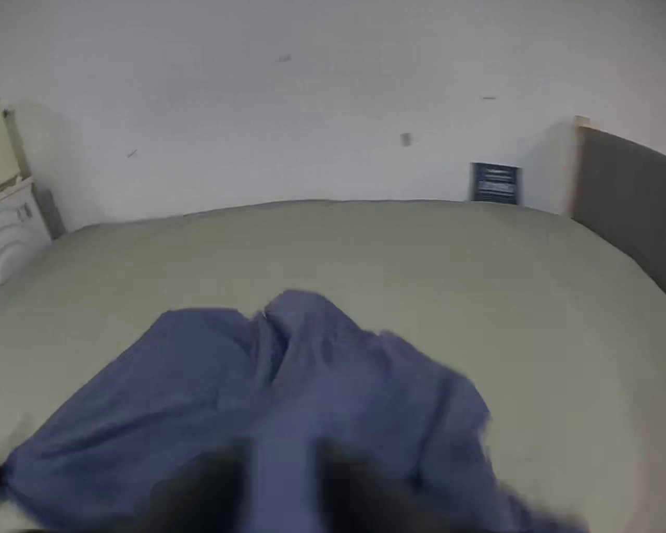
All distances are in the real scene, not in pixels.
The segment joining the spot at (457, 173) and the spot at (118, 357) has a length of 100.8 cm.
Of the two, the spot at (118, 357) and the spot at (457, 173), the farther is the spot at (457, 173).
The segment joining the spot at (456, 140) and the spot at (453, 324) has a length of 70.0 cm.
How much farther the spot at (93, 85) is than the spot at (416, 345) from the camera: 40.4 cm.
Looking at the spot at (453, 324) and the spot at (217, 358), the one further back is the spot at (453, 324).
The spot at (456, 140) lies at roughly 85.0 cm from the camera.
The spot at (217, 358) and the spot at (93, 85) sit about 122.9 cm from each other.
